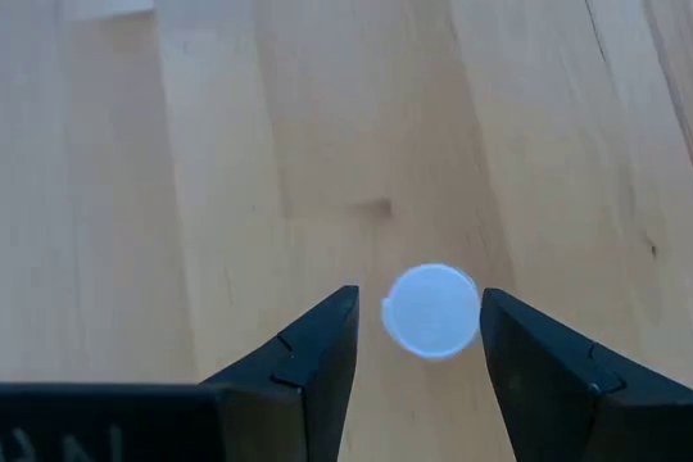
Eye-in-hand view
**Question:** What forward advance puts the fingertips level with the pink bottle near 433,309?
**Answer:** 0.9 cm

